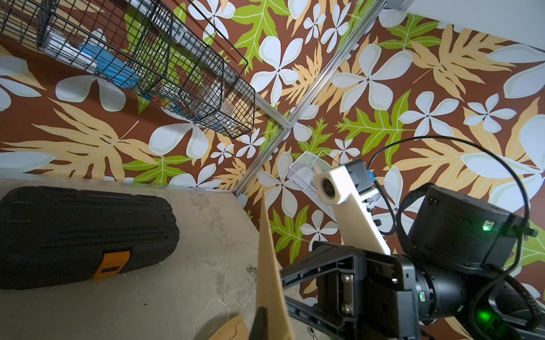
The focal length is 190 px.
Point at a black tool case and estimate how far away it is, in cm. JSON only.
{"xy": [74, 235], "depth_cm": 27.6}
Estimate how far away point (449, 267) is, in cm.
18.2
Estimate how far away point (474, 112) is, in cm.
51.6
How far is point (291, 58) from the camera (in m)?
0.607
